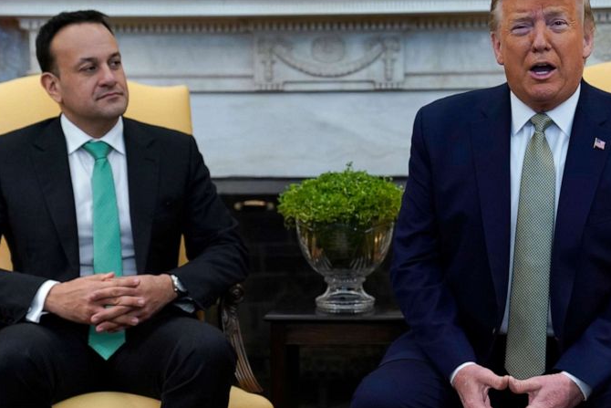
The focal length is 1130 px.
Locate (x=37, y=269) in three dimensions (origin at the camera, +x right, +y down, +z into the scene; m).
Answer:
(-0.59, 0.14, 2.51)

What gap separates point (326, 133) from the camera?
416 cm

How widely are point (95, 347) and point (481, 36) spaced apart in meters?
2.21

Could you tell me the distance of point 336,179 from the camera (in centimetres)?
272

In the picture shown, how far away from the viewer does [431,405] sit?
6.77 ft

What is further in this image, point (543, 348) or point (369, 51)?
point (369, 51)

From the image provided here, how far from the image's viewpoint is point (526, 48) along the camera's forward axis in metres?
2.18

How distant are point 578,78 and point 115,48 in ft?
3.49

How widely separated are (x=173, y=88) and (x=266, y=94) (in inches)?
48.8

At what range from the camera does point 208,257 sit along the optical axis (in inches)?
100

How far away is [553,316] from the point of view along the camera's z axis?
2.15 metres

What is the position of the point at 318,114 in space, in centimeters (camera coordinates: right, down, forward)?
(5, -33, 415)

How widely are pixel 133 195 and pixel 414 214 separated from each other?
0.68 meters

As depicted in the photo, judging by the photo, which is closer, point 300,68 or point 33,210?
point 33,210

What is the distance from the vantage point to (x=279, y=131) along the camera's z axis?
417cm

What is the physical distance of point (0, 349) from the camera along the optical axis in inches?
86.8

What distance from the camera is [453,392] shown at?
212 centimetres

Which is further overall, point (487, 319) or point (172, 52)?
point (172, 52)

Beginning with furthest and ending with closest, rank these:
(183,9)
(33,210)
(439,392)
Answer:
(183,9) → (33,210) → (439,392)

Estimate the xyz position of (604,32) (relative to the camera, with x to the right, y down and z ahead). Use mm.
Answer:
(1070, -614, 4034)

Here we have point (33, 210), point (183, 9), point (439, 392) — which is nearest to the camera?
point (439, 392)

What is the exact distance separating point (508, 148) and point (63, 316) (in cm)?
96

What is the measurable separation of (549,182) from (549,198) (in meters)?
0.03
